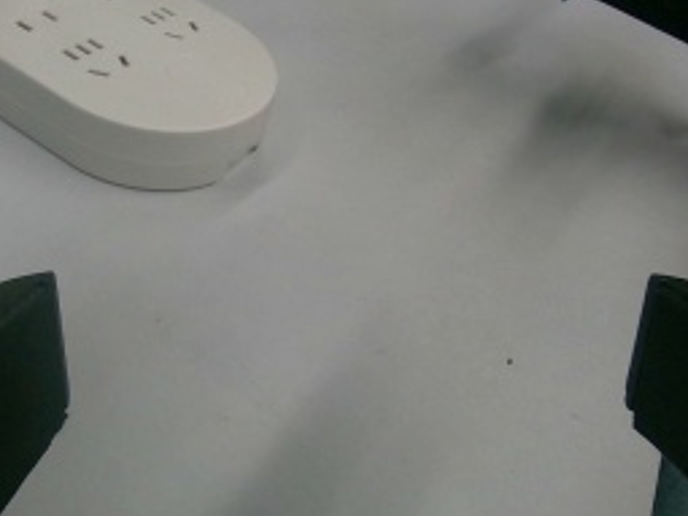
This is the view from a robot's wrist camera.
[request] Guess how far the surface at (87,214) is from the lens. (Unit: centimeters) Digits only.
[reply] 20.5
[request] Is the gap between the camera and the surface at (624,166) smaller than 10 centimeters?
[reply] Nope
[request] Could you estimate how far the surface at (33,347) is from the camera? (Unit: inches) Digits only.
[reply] 2.9
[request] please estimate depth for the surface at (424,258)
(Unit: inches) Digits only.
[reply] 9.7
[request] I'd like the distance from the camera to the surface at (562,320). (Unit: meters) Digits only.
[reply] 0.250
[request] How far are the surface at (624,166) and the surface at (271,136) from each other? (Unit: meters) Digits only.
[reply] 0.213
